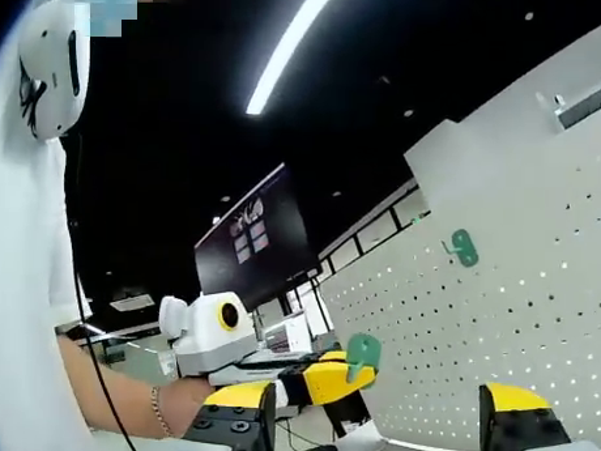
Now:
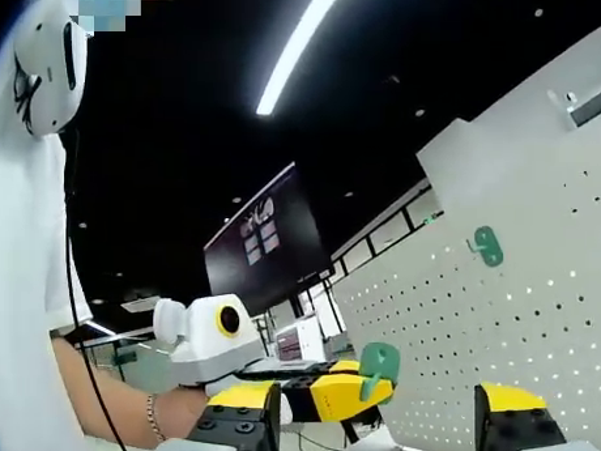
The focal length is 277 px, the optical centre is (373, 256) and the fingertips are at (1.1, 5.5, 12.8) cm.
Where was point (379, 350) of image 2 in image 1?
[363, 341]
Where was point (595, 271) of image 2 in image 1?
[564, 272]
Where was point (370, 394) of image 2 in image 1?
[355, 378]
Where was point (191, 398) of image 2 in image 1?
[194, 386]
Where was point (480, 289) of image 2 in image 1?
[457, 288]
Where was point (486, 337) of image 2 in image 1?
[464, 333]
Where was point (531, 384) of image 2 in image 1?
[506, 378]
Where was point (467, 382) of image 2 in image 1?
[447, 375]
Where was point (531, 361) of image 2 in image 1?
[505, 356]
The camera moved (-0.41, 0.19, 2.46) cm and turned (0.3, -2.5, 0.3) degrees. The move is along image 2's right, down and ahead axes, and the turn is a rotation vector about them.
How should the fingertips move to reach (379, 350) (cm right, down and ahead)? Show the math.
Match in image 1: (363, 341)
Lens distortion: small
Corrected for the turn = (363, 341) rotated by (-0.3, 2.5, -0.3) degrees = (376, 343)
Shift in y = 343 - 350 = -7 px, too small to triangulate
Depth: about 18.3 cm
Right of the camera: about 0.4 cm
Down from the camera: about 6.5 cm
From the fingertips = (right, down, depth) - fingertips = (0.4, 6.5, 18.3) - (1.1, 5.5, 12.8) = (-0.7, 1.0, 5.5) cm
Between the fingers? no
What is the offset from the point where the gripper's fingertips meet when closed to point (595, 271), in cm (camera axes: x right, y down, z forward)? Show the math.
Match in image 1: (564, 272)
Lens distortion: too large to triangulate
Depth: about 19.4 cm
Right of the camera: about 20.4 cm
Down from the camera: about 1.3 cm
From the fingertips = (right, down, depth) - fingertips = (20.4, 1.3, 19.4) - (1.1, 5.5, 12.8) = (19.3, -4.2, 6.6) cm
Between the fingers? no
